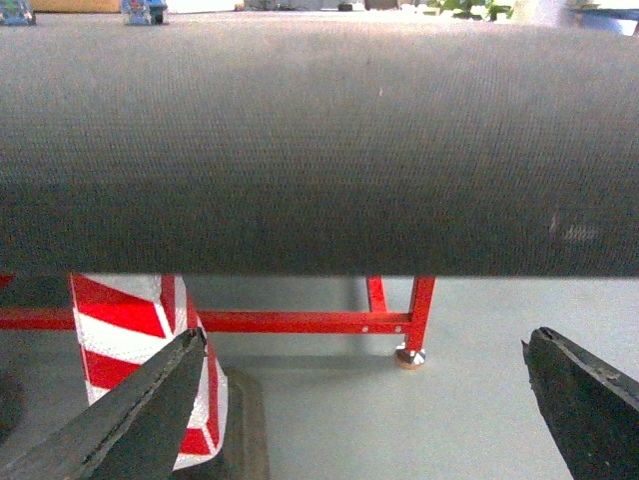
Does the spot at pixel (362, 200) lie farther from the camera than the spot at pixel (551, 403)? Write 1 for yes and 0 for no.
1
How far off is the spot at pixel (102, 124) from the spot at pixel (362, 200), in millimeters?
I get 96 mm.
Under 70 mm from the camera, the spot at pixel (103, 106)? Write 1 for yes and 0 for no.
0
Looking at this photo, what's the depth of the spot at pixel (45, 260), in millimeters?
Close to 151 mm.
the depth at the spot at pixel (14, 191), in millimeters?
Its depth is about 137 mm.
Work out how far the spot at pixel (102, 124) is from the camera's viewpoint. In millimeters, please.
141 mm, roughly.
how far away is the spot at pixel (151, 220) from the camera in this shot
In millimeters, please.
Roughly 142 mm.
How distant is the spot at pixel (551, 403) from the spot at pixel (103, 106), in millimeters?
Around 167 mm, point to point.
